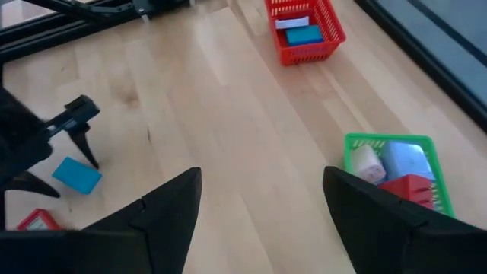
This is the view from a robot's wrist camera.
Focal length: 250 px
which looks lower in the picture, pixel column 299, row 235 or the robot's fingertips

pixel column 299, row 235

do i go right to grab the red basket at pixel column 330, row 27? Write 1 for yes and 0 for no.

1

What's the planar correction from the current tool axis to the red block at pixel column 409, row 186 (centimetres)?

17.0 cm to the right, 9.0 cm down

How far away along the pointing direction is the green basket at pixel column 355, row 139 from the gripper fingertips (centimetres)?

21.4 cm

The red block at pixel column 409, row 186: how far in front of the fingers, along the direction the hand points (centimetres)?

13.3 cm

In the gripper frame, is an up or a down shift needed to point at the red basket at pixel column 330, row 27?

up

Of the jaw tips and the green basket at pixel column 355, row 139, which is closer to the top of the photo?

the green basket at pixel column 355, row 139

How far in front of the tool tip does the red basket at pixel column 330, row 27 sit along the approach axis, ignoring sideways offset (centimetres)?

38.0 cm

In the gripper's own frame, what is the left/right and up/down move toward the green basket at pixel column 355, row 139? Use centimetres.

14.2 cm to the right, 6.7 cm down

